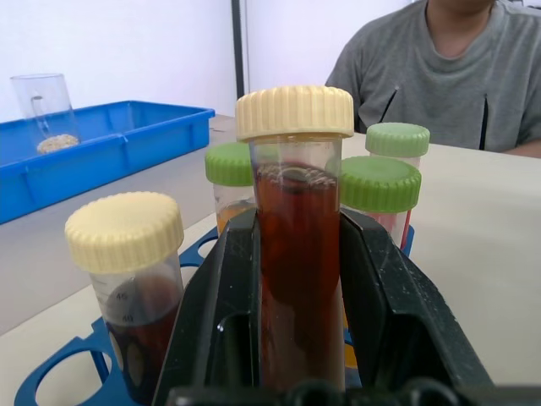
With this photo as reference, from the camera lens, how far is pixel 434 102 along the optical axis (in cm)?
72.6

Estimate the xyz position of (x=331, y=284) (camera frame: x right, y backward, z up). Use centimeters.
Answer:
(1.7, -8.9, -2.2)

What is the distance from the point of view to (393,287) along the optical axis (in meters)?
0.062

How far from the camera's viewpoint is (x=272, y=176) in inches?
3.29

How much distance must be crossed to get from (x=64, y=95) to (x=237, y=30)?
2.991 ft

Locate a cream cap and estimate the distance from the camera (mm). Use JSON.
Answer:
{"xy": [295, 113], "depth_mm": 75}

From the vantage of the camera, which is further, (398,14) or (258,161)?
(398,14)

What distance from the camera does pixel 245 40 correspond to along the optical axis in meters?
1.227

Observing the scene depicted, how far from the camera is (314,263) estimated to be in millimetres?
86

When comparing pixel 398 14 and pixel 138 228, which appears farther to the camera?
pixel 398 14

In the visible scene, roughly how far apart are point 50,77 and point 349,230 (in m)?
0.511

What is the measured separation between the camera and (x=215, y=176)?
15.2cm

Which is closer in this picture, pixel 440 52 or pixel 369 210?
pixel 369 210

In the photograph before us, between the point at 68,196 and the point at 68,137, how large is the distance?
0.144 meters

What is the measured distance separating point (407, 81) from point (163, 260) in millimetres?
782

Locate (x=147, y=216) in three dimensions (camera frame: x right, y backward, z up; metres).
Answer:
(-0.037, -0.101, -0.004)

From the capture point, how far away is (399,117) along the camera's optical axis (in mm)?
778

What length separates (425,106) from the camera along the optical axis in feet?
2.421
